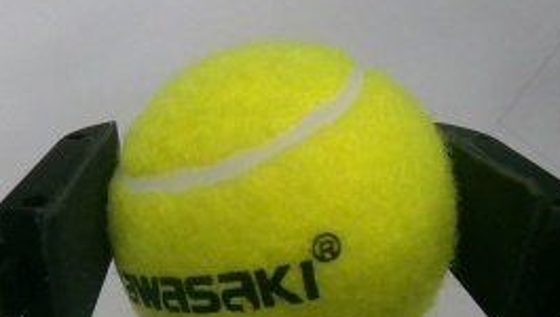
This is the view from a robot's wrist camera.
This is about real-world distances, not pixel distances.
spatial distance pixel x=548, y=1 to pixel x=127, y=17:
30.1 centimeters.
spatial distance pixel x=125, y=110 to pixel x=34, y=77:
5.6 centimeters.
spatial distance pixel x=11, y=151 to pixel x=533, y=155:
30.3 centimeters.
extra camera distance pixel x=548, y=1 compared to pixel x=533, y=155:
6.6 centimeters.
